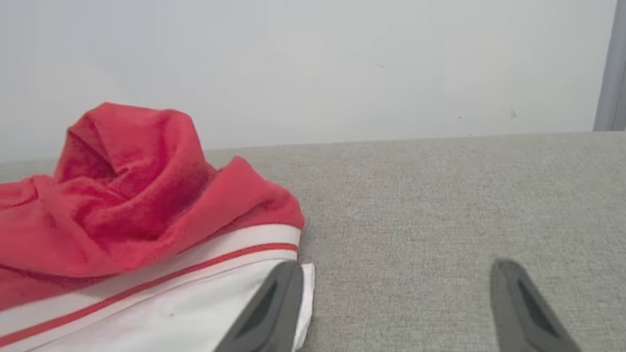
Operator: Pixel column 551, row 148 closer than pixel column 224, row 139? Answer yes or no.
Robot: yes
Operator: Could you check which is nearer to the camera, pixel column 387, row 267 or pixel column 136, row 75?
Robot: That's pixel column 387, row 267.
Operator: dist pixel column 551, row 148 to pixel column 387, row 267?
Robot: That's roughly 19.4 cm.
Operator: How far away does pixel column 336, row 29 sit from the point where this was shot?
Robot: 53.5 cm from the camera.
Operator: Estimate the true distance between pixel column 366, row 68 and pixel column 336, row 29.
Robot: About 5.6 cm apart.
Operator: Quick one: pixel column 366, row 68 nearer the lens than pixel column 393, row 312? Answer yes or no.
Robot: no
